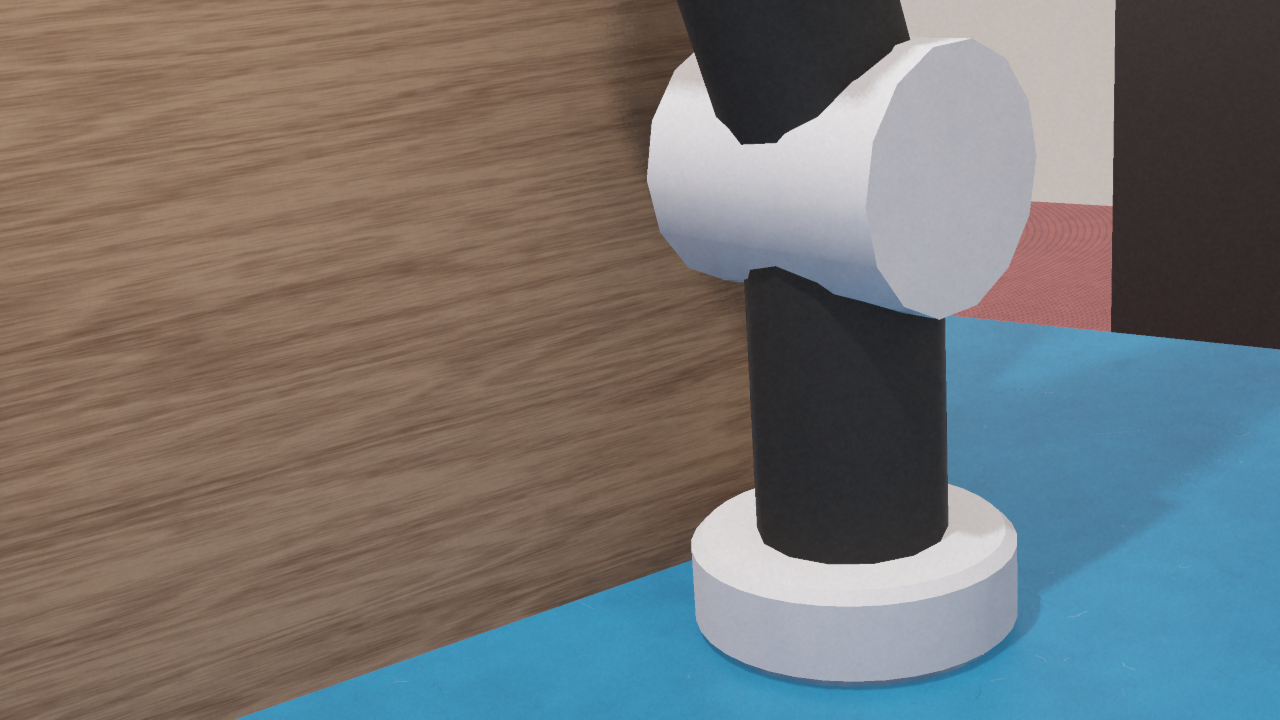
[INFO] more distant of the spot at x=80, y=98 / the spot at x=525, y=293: The spot at x=525, y=293
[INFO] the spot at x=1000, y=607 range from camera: 0.568 m
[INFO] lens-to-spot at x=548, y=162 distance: 0.590 m
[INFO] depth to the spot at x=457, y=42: 0.561 m
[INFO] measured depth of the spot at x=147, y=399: 0.524 m
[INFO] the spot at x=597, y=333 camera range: 0.617 m
